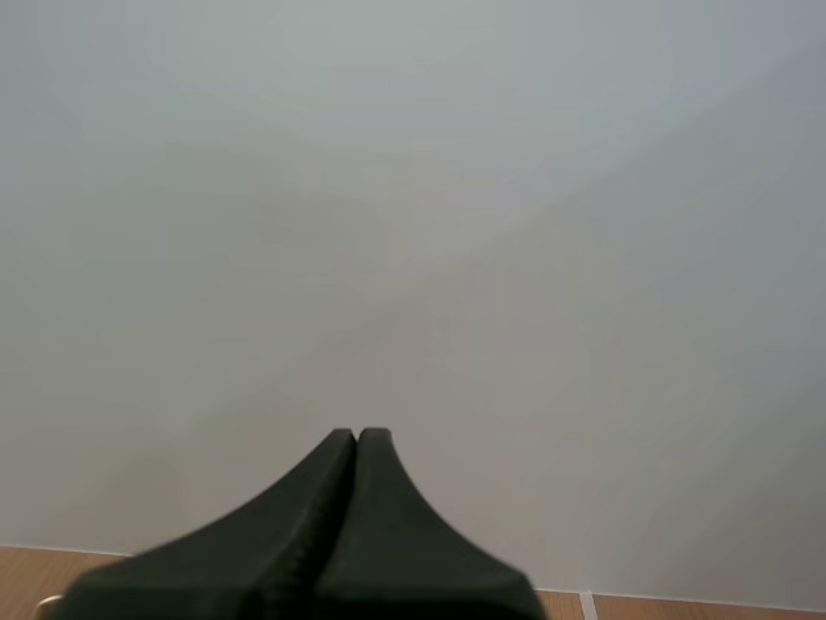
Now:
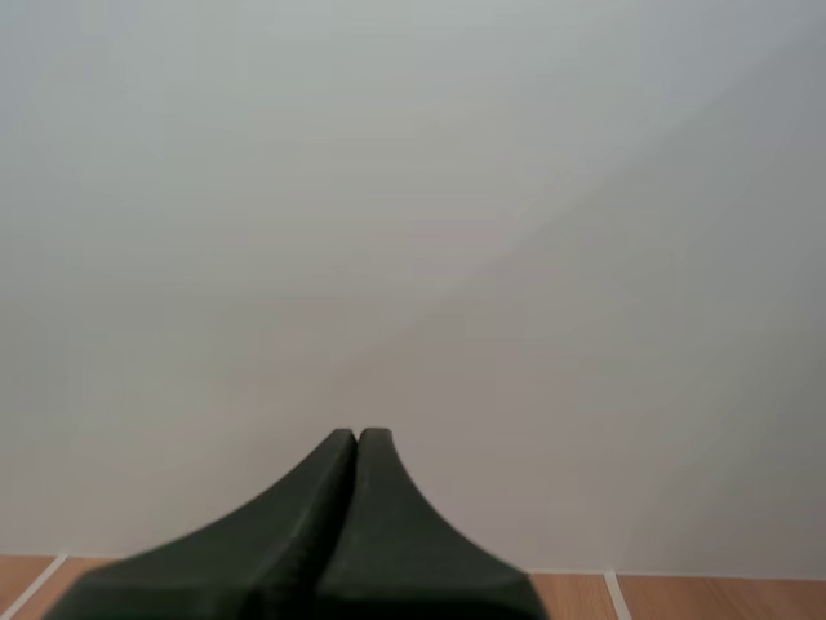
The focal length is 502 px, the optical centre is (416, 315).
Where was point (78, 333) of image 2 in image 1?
out of view
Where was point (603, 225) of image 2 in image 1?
[636, 209]
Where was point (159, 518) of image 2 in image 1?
[71, 514]
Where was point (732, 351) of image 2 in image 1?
[771, 375]
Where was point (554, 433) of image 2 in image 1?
[541, 451]
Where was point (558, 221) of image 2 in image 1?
[576, 200]
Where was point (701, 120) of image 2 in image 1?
[800, 69]
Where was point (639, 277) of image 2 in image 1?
[673, 279]
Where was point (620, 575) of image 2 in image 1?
[597, 595]
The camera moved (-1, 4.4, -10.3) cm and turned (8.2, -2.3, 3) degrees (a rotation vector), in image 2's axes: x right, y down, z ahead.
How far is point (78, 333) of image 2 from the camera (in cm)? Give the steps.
Same point in image 1: out of view, so can't triangulate
Estimated depth ≈ 46.9 cm
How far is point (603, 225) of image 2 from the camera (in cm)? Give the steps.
Same point in image 1: (636, 209)
Lens distortion: small
Corrected for the turn = (636, 209) rotated by (-8.2, 2.3, -3) degrees = (651, 269)
Shift in x = 651 − 603 = 48 px
Pixels from centre = 651 − 416 = 235 px
Depth = (focal length × move right − pixels from centre × move ahead) ÷ shift = (502 × (-1) − 235 × (-10.3)) ÷ 48 = (-502 − (-2420.5)) ÷ 48 = 1918.5 ÷ 48 = 40.0 cm
